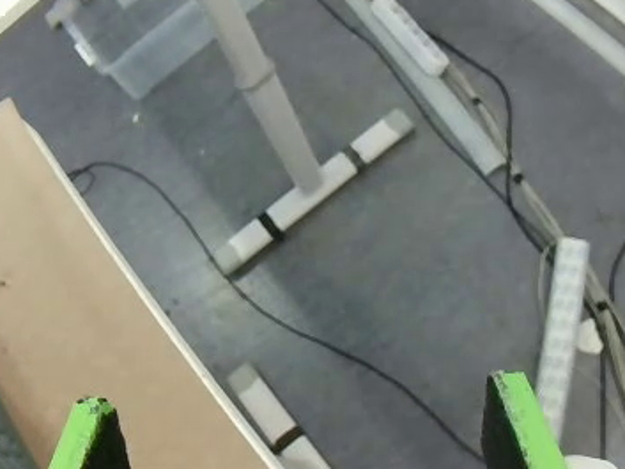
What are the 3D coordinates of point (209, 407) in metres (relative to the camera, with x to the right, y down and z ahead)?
(-0.055, 0.092, 0.332)

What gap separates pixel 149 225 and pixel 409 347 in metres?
0.652

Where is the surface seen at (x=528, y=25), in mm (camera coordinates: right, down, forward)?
(504, -492, 1405)

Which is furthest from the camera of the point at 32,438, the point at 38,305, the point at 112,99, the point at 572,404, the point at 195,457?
the point at 112,99

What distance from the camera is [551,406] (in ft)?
3.593

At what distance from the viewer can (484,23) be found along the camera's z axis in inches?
56.33

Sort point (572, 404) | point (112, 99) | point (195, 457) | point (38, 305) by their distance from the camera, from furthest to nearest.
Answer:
point (112, 99) → point (572, 404) → point (38, 305) → point (195, 457)

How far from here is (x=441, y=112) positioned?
4.494 feet

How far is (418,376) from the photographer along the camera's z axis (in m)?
1.205

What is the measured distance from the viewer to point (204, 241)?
55.41 inches

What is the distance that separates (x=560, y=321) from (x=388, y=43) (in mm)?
743

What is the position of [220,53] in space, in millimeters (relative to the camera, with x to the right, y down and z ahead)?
(-232, -456, 1579)

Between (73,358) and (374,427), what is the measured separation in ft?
3.013

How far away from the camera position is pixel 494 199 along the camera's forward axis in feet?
4.226

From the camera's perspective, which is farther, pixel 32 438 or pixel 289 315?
pixel 289 315

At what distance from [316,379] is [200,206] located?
47.4cm

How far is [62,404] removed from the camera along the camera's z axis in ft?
1.155

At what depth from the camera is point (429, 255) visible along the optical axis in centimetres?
128.0

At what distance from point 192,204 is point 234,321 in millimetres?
296

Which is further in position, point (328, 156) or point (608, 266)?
point (328, 156)

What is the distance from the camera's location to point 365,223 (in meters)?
1.334

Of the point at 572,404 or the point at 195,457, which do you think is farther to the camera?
the point at 572,404

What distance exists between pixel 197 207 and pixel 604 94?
944 mm
